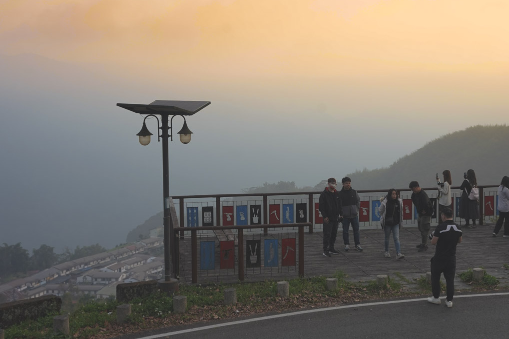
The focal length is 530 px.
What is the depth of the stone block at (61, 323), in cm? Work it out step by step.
Edge pixels: (62, 314), (62, 334)
True span ~ 35.2 cm
Span in the image = 334 - 314 = 20 px
Distance from the camera = focal length * true span / span in the image = 530 * 35.2 / 20 = 932.8 cm
